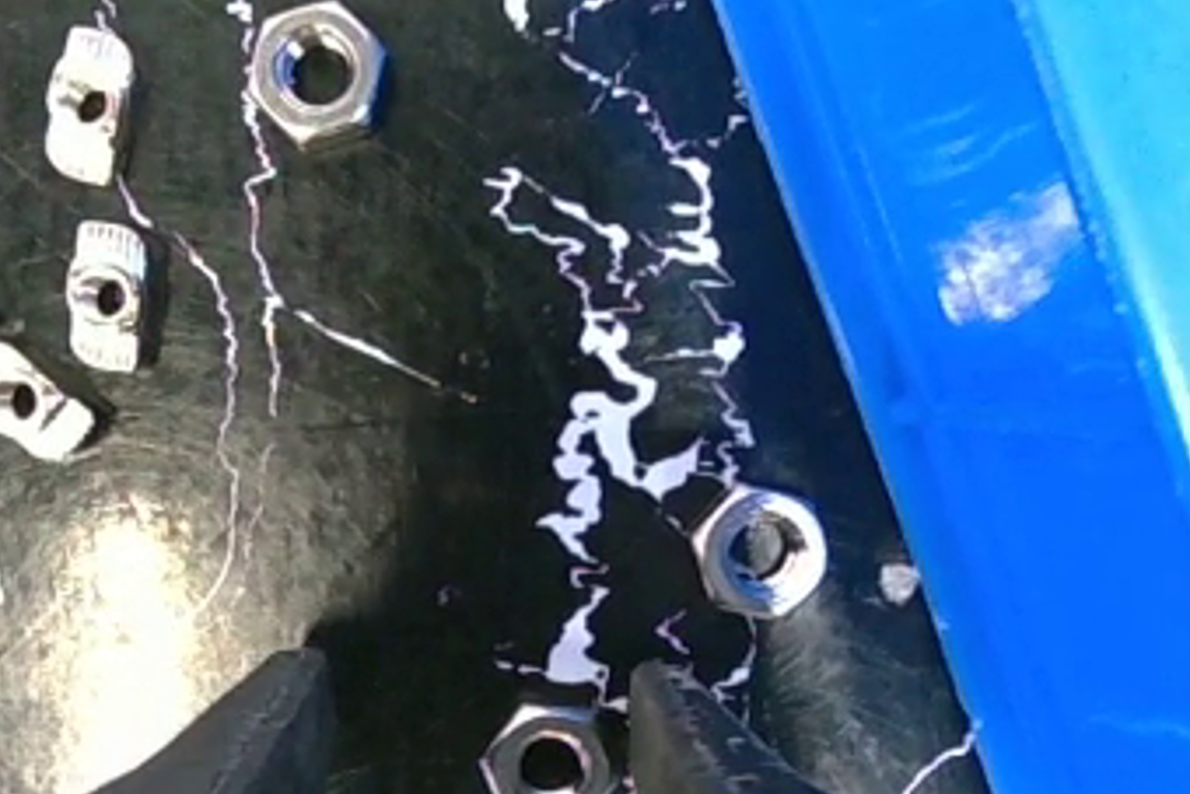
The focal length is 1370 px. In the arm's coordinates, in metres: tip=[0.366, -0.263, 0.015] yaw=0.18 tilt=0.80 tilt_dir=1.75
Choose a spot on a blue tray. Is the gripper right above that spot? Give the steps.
Blue tray: pixel (1121, 204)
Where the gripper would land: (478, 700)
Error right in the picture ≈ 0.030 m
Error up in the picture ≈ 0.041 m
Picture right, in the arm's axes = (cos(yaw), sin(yaw)) = (cos(0.18), sin(0.18)) = (0.984, 0.179)
Picture up, in the arm's axes = (-sin(yaw), cos(yaw)) = (-0.179, 0.984)
Move = error right · picture right + error up · picture up = 0.030 · (0.984, 0.179) + 0.041 · (-0.179, 0.984) = (0.022, 0.046) m
New position = tip + move = (0.366, -0.263) + (0.022, 0.046) = (0.388, -0.217) m
Length of the move = √(0.022² + 0.046²) = 0.051 m
Lined up (within 0.02 m)? 0.051 ≥ 0.02, so no
